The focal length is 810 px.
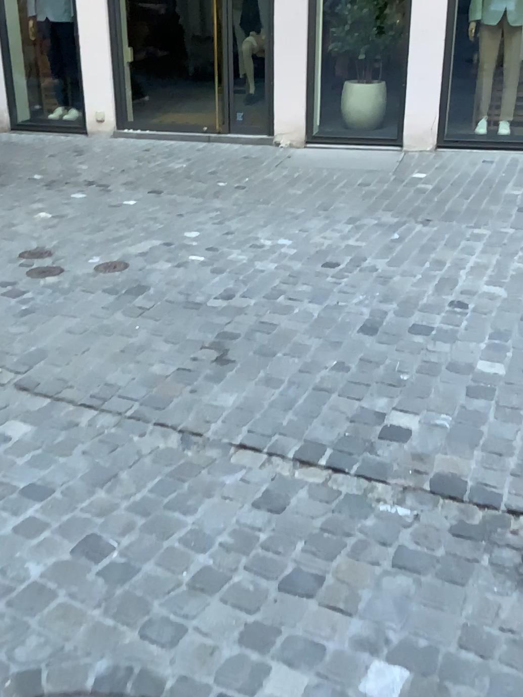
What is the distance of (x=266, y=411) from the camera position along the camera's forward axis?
9.01 ft

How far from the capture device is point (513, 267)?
4.03 m

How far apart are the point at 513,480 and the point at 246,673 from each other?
3.44ft

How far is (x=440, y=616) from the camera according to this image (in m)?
1.84

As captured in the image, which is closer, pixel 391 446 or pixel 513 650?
pixel 513 650

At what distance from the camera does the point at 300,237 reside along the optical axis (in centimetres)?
450

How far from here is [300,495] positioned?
2.29 m

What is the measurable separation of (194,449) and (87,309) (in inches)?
48.9

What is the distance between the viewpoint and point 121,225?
4651 mm

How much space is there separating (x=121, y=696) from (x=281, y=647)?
34 cm

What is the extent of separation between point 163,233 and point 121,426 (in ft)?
6.83

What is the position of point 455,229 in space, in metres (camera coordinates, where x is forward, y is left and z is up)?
(4.67, -1.12, 0.69)

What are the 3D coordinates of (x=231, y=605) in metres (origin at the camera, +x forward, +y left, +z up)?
(1.87, 0.07, -0.58)

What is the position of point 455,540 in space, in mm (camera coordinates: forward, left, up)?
(2095, -495, -488)

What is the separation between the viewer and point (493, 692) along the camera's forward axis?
1645 mm

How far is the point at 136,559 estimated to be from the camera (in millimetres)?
2018

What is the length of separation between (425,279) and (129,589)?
95.1 inches

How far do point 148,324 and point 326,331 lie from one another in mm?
745

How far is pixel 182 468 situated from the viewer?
7.96 feet
